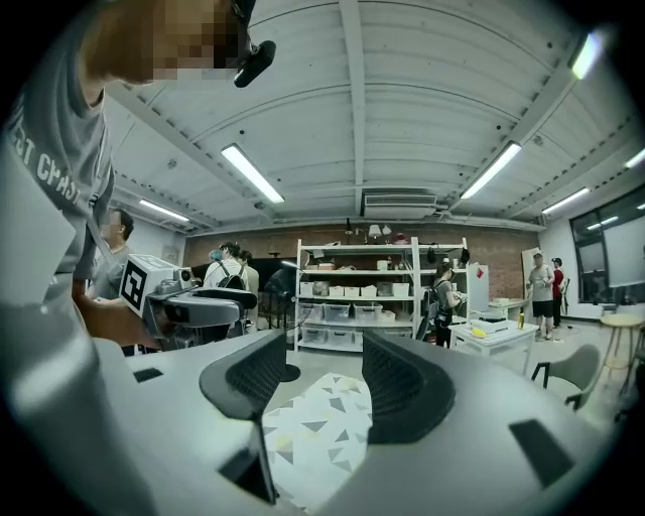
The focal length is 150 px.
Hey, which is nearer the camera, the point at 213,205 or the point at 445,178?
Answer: The point at 445,178, it seems.
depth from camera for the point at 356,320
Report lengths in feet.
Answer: Maybe 7.8 feet.
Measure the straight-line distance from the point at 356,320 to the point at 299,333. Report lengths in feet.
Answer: The distance is about 3.4 feet.
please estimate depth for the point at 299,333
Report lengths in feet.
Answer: About 8.4 feet from the camera.
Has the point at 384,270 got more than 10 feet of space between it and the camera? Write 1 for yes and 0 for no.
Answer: 0
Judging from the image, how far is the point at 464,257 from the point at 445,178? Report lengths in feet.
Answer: It's about 4.5 feet.
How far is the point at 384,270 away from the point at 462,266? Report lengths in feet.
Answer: Around 4.9 feet, point to point.
